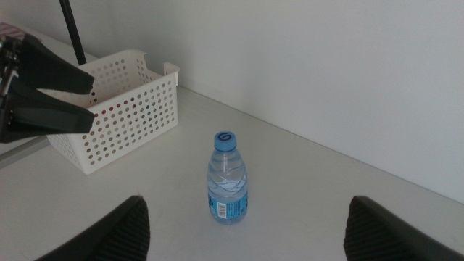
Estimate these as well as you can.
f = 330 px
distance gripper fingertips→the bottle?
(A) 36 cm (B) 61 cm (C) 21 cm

A

